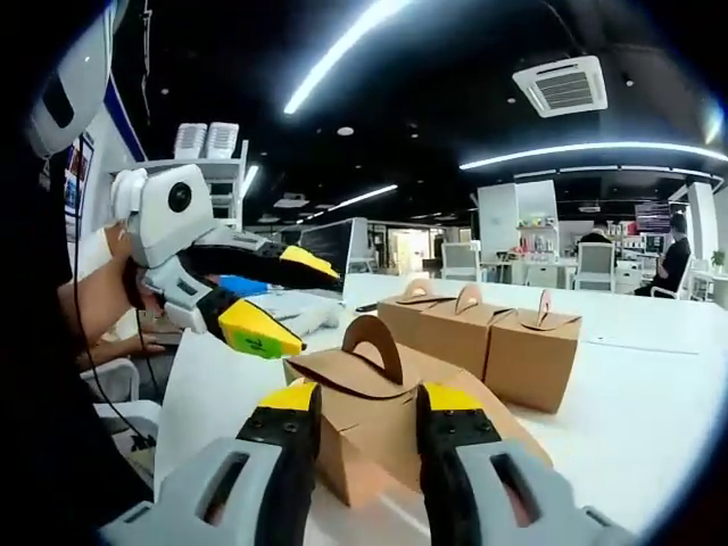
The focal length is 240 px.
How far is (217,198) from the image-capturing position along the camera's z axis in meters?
2.73

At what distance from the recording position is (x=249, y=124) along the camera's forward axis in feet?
8.02

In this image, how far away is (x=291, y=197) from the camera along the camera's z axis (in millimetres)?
5008

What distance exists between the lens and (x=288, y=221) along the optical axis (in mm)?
5391

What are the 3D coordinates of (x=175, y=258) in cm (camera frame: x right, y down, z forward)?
(-14.7, -1.2, 14.0)

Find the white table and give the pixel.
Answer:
(637, 411)

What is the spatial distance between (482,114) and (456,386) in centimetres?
317.3

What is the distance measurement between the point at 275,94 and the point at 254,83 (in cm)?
32.0

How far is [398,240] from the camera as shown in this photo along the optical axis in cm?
525.4

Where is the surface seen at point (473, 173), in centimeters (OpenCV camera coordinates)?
(203.0, -194.7, 401.2)

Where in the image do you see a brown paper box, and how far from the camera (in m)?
(366,423), 0.099 m

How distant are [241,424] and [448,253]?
9.176 ft

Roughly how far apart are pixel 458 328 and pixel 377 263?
16.591ft

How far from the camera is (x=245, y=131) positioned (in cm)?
257.6

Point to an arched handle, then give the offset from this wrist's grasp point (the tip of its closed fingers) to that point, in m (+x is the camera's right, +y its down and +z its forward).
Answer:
[374,341], offset (-0.007, -0.012, 0.022)

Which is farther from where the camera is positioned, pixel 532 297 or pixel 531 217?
pixel 531 217

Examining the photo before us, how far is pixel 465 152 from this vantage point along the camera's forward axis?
128.60 inches

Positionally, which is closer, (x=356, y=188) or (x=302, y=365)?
(x=302, y=365)

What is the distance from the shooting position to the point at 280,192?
493.7 centimetres
